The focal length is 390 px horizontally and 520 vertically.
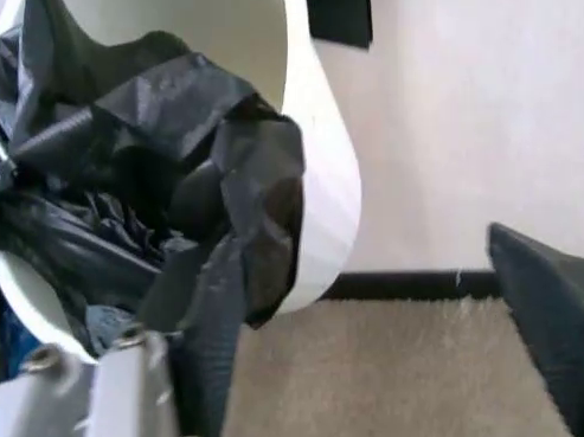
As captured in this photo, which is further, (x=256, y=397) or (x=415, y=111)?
(x=256, y=397)

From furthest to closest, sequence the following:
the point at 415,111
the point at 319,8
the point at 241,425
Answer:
the point at 241,425, the point at 415,111, the point at 319,8

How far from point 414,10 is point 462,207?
24.3 cm

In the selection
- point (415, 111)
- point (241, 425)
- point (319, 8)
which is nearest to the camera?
point (319, 8)

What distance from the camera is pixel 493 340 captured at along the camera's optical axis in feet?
1.926

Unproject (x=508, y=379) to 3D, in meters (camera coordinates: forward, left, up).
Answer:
(0.548, -0.328, -0.183)

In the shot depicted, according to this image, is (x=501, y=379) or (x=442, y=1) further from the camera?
(x=501, y=379)

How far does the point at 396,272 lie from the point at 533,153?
0.259 meters

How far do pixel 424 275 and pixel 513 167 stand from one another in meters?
0.199

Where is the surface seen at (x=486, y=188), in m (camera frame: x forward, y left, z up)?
(0.539, -0.283, 0.032)

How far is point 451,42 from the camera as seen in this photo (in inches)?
17.51

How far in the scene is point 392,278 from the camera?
665 mm

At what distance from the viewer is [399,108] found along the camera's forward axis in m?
0.503

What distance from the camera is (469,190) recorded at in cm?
54.7

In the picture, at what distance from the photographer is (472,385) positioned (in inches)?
22.08

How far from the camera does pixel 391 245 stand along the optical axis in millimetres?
640

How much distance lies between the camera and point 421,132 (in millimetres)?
515

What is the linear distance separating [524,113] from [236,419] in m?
0.560

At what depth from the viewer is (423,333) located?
0.632 m

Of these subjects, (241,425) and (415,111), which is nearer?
(415,111)

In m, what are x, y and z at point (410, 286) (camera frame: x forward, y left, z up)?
(0.660, -0.209, -0.090)

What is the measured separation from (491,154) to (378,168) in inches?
6.09

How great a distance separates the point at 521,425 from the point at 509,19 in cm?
40.6
